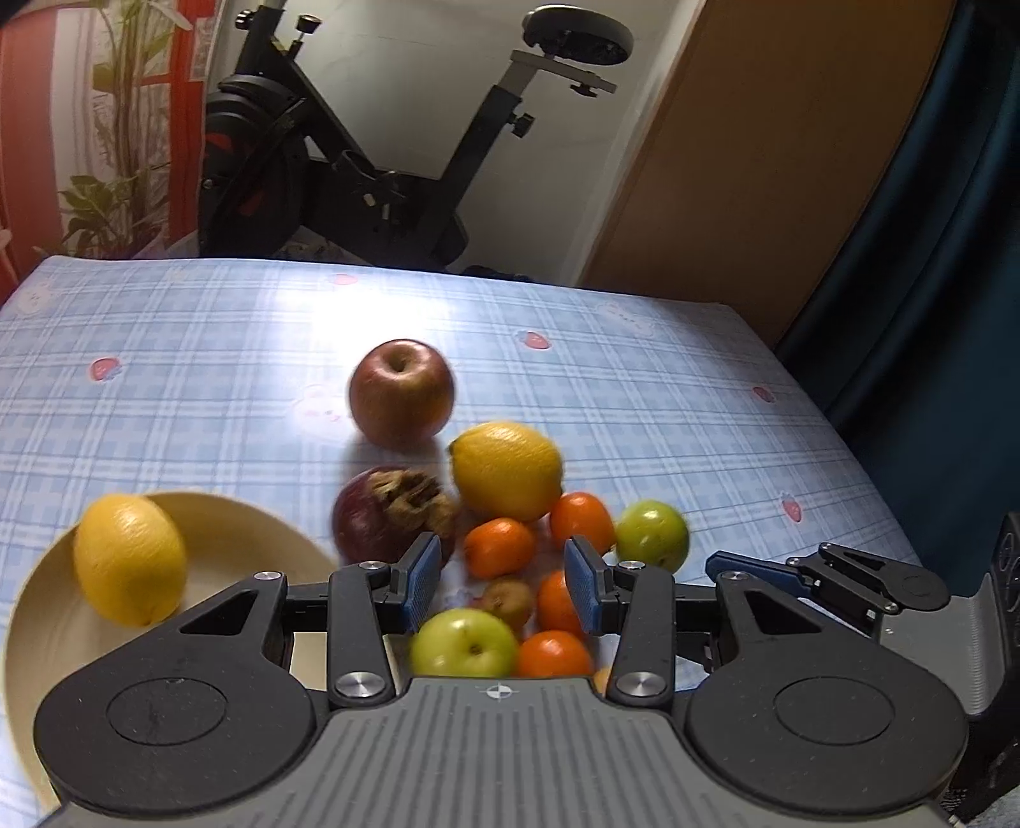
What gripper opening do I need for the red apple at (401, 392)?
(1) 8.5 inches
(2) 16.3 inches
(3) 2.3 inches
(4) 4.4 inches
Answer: 3
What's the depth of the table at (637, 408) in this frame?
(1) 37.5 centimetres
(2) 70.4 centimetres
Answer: 1
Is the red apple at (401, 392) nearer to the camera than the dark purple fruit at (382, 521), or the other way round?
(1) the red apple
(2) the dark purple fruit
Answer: 2
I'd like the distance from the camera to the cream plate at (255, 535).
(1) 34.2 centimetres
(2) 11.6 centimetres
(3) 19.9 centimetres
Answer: 3
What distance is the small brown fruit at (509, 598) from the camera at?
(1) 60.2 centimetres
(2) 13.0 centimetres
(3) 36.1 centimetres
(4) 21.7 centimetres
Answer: 4
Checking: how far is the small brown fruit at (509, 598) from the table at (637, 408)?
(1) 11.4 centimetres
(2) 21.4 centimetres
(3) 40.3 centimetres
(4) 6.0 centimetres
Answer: 2
